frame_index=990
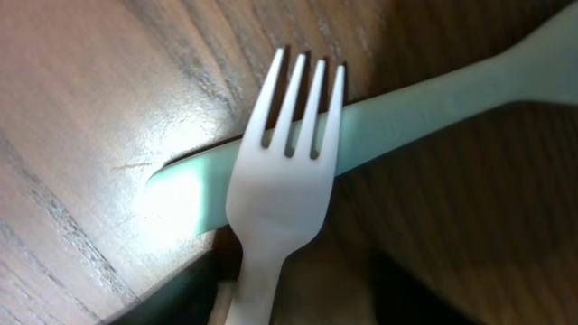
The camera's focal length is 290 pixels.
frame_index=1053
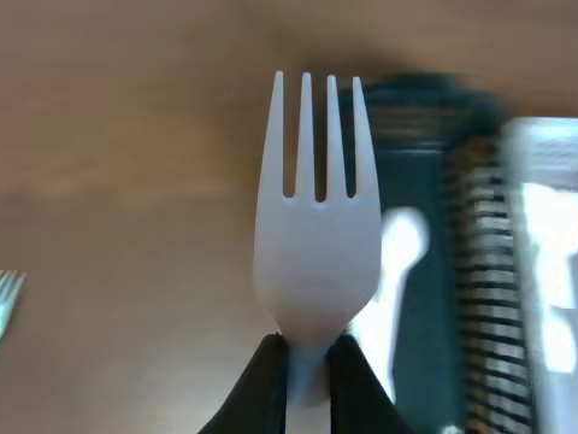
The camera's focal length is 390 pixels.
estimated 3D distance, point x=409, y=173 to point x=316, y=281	0.286 m
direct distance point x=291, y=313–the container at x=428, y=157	0.297 m
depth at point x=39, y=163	0.322 m
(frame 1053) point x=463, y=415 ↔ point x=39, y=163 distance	0.395 m
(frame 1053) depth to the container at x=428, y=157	0.342 m
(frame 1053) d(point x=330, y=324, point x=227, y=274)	0.245 m
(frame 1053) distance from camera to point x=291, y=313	0.082 m
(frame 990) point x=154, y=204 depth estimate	0.084 m
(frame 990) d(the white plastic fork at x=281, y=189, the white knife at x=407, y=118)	0.039 m
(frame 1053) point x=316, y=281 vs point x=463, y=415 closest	Point x=316, y=281
